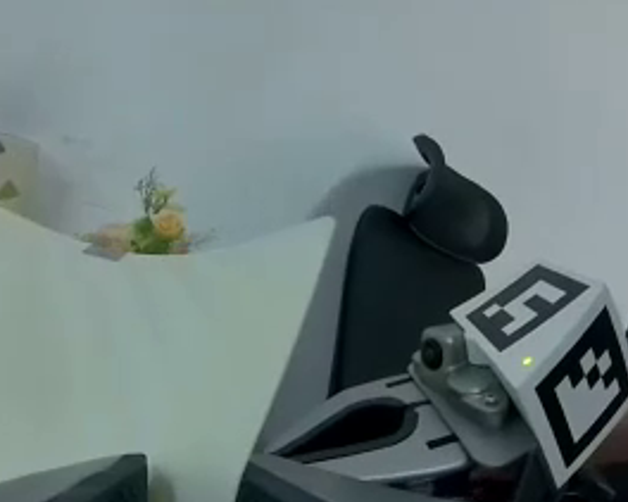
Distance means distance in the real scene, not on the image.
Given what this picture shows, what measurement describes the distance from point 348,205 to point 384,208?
18.6cm

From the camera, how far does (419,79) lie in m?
0.717

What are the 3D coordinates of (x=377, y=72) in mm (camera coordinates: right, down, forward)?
(133, -337, 683)

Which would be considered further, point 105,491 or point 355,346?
point 355,346

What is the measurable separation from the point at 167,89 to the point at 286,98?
210 millimetres

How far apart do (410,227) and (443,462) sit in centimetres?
46.5

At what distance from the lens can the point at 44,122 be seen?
48.1 cm

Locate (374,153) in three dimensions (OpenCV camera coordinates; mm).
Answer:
(120, -186, 714)

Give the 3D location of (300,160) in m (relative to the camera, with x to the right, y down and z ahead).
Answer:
(-0.020, -0.165, 0.664)

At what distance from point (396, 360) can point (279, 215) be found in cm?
32.2

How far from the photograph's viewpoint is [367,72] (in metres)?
0.677

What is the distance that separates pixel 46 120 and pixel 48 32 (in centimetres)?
15.8

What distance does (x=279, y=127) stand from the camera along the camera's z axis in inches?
25.10

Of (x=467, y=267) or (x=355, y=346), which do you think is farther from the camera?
(x=467, y=267)

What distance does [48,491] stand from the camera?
0.060 meters

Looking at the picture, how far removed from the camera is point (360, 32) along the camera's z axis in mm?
656

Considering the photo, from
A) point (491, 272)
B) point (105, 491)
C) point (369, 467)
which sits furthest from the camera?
point (491, 272)

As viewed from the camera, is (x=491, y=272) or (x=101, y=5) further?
(x=491, y=272)

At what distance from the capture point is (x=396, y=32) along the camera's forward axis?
26.80 inches

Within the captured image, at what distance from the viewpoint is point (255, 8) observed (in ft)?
1.896

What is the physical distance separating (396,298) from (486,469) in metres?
0.406

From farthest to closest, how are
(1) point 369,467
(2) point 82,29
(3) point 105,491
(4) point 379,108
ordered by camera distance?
1. (4) point 379,108
2. (2) point 82,29
3. (1) point 369,467
4. (3) point 105,491

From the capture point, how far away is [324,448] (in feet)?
0.610
